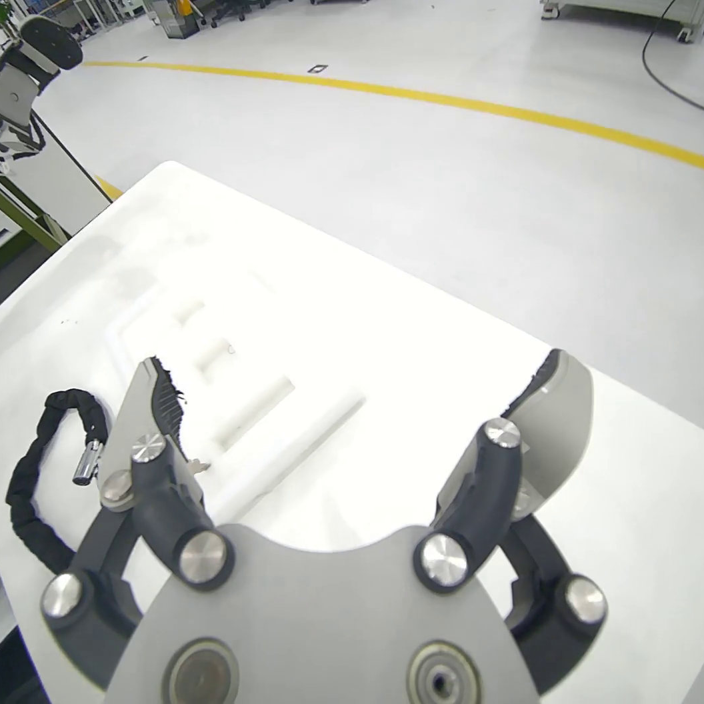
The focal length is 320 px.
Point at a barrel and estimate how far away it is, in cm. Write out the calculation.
Pixel: (86, 463)
Edge pixels: (79, 484), (99, 440)
Apparent size = √((99 - 79)² + (484 - 440)²) = 48 px
Real size ≈ 5.0 cm
Depth = focal length · real size / apparent size = 320 · 5.0 / 48 = 33.3 cm
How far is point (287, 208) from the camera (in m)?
1.462
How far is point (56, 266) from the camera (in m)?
0.585
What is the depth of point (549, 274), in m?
1.009
